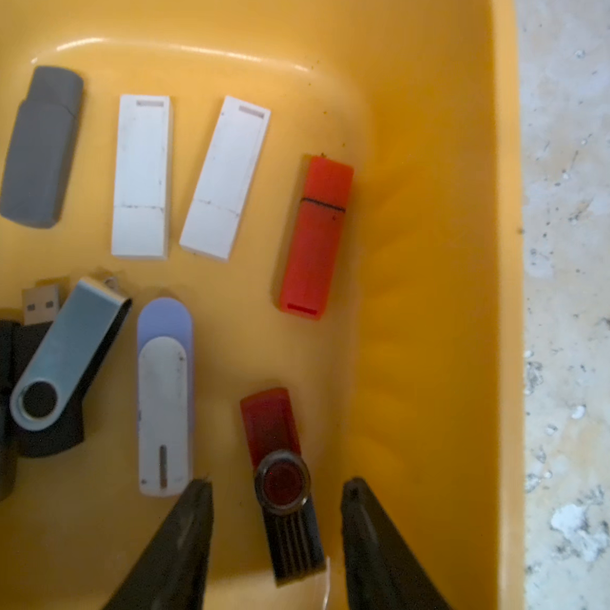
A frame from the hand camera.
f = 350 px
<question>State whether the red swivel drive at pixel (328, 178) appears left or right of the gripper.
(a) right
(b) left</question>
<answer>a</answer>
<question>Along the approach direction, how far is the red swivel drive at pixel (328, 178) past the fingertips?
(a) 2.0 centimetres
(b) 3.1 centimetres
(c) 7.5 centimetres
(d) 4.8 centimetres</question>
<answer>c</answer>
